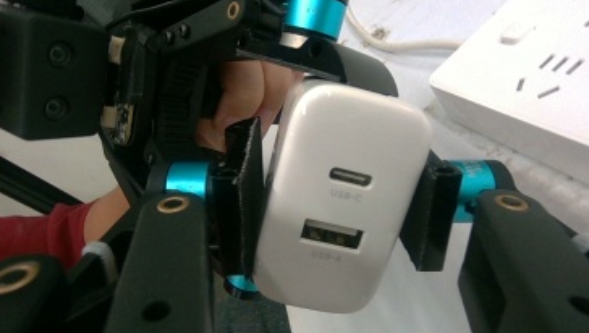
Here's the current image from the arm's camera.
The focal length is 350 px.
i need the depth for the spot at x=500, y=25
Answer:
Relative to the camera, the spot at x=500, y=25 sits at a depth of 188 mm.
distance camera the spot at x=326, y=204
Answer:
Looking through the camera, the spot at x=326, y=204 is about 84 mm away.
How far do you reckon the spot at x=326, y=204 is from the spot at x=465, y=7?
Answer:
The straight-line distance between the spot at x=326, y=204 and the spot at x=465, y=7 is 266 mm.
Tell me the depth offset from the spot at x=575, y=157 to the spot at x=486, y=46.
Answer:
The depth of the spot at x=486, y=46 exceeds that of the spot at x=575, y=157 by 54 mm.
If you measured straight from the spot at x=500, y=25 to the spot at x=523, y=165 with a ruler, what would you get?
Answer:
distance from the spot at x=500, y=25 to the spot at x=523, y=165 is roughly 80 mm
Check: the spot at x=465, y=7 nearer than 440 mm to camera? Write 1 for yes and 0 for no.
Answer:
1
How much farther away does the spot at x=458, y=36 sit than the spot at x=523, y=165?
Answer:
The extra depth of the spot at x=458, y=36 over the spot at x=523, y=165 is 95 mm.
